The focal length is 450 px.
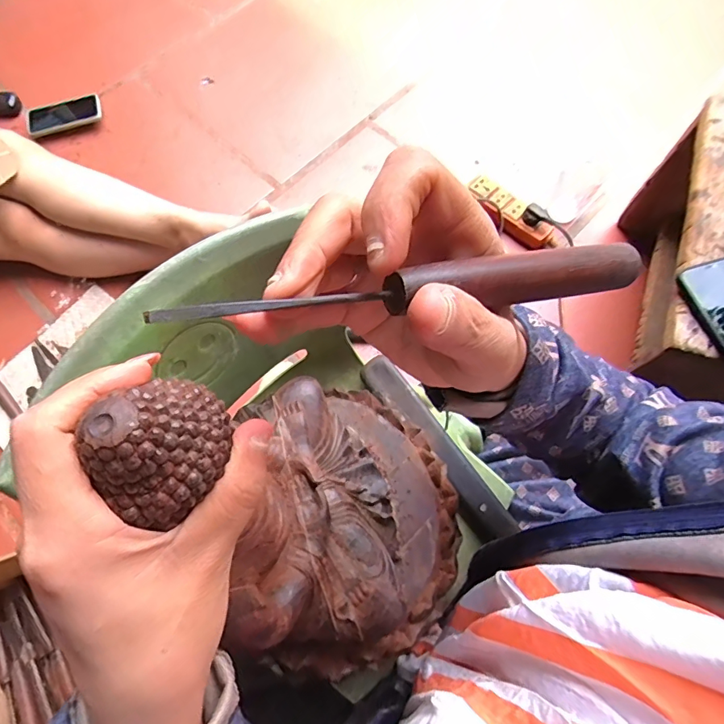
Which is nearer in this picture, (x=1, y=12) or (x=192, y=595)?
(x=192, y=595)

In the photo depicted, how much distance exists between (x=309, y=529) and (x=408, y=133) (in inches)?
39.05

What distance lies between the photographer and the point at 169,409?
15.1cm

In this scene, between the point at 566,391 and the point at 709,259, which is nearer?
the point at 566,391

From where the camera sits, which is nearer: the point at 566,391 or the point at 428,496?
the point at 566,391

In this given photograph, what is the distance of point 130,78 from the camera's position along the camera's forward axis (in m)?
1.040

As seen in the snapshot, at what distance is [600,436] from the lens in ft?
1.001

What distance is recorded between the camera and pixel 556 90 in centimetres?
77.5

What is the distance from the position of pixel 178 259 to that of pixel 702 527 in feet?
1.136

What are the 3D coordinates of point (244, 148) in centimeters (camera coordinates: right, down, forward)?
(-24.9, -45.5, 96.5)

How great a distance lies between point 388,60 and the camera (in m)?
0.946

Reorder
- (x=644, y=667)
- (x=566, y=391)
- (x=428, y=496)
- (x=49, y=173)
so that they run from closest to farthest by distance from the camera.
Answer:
(x=644, y=667)
(x=566, y=391)
(x=428, y=496)
(x=49, y=173)

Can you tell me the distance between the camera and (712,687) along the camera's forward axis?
0.178 m

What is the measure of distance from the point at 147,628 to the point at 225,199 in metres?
0.918

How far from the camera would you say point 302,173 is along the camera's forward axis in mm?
935

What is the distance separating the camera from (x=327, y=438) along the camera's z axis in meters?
0.369

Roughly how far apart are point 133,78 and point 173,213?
0.556m

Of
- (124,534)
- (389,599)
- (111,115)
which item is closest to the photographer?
(124,534)

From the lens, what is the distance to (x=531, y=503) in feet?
1.616

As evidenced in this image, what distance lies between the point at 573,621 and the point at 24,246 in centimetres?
96.8

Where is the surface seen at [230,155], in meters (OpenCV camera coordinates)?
(-0.280, -0.439, 0.966)

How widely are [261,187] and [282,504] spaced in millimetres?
784

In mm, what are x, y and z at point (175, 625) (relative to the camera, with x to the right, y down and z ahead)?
(-63, 90, 154)
